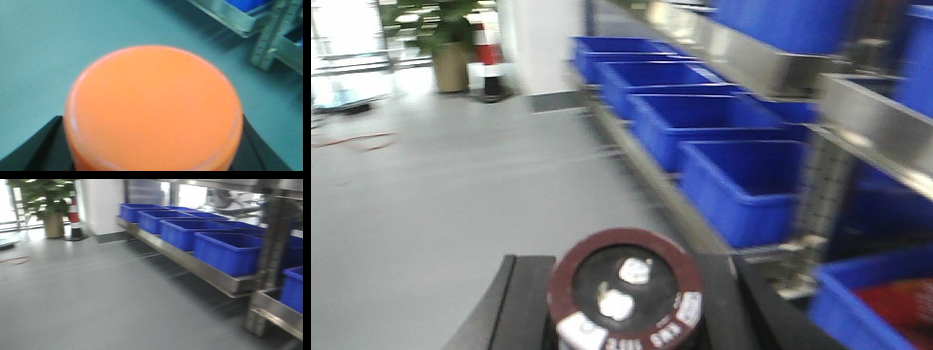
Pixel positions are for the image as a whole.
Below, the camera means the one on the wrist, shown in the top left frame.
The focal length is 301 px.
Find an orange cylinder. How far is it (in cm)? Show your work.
Position in the image: (153, 110)
Edges: (64, 126), (242, 126)
Size in the image = 242 - 64 = 178 px
True size ≈ 5.1 cm
Depth = focal length × true size / size in the image = 301 × 5.1 / 178 = 8.6 cm
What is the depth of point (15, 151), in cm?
9.9
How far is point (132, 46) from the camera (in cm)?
164.2
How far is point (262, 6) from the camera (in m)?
1.418
